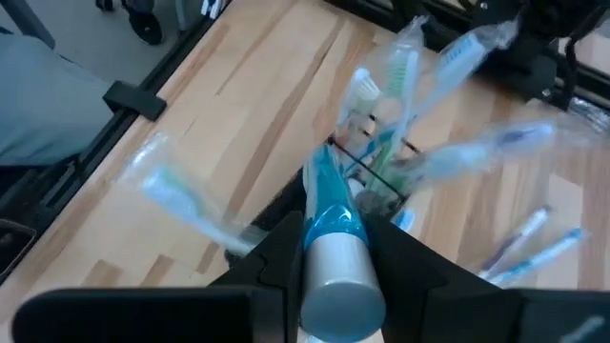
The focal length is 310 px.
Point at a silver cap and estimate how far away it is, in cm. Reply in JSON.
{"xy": [344, 304], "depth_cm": 7.7}
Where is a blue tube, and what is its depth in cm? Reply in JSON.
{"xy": [331, 212], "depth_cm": 10.2}
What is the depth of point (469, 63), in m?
0.171
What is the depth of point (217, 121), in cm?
33.3
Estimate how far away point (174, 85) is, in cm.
34.2
